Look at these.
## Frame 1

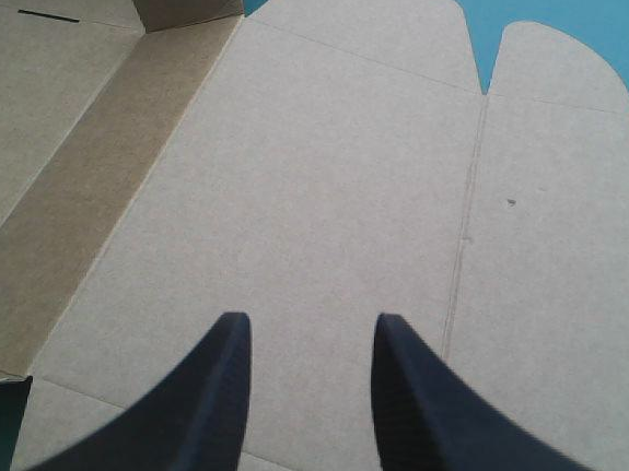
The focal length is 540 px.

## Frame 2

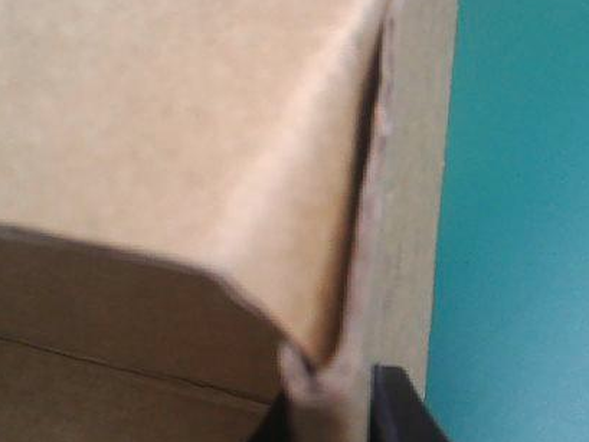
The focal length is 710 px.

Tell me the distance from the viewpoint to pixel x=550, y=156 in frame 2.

0.279 m

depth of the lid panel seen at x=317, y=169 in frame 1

0.343 m

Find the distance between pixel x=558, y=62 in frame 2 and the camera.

0.300 m

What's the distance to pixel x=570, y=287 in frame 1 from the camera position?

0.303 m

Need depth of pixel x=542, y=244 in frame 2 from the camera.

0.261 m

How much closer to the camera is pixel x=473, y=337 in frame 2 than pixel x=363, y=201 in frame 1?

0.079 m

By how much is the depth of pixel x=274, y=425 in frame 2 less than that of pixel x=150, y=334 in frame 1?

0.176 m

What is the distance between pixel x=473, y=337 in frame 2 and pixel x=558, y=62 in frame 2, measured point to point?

0.130 m

